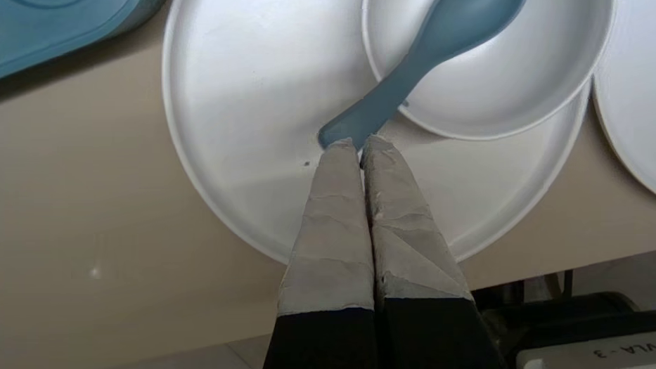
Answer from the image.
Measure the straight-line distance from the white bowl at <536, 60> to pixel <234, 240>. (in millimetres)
Approximately 201 millimetres.
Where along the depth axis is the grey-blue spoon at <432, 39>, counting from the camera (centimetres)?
Approximately 22.8 centimetres.
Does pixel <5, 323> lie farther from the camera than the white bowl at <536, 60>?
Yep.
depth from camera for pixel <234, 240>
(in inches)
Approximately 11.4 inches.
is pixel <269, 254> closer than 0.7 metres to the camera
Yep.
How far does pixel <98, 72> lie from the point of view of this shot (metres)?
Approximately 0.256 metres.
